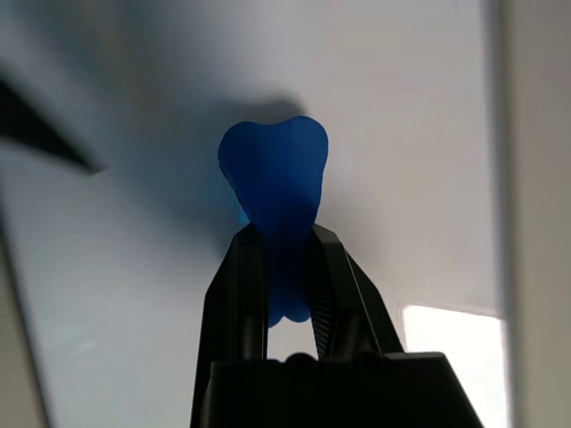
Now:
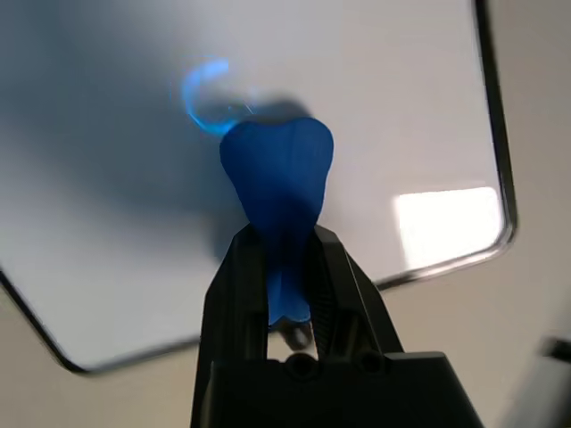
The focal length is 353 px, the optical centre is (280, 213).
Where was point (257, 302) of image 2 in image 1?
on the gripper
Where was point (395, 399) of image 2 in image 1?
on the gripper
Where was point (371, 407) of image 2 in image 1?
on the gripper
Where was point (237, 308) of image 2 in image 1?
on the gripper
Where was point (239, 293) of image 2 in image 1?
on the gripper
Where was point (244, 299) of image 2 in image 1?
on the gripper
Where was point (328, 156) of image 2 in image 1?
moved
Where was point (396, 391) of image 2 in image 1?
on the gripper
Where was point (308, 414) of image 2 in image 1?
on the gripper
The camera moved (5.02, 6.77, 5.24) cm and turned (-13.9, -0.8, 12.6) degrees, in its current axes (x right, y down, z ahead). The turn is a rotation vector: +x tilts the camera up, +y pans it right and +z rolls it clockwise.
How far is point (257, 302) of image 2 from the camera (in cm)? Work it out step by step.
In image 1: it moves with the camera, so can't triangulate
Estimated depth ~ 8.5 cm
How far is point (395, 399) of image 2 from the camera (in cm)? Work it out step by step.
In image 1: it moves with the camera, so can't triangulate
Estimated depth ~ 6.1 cm
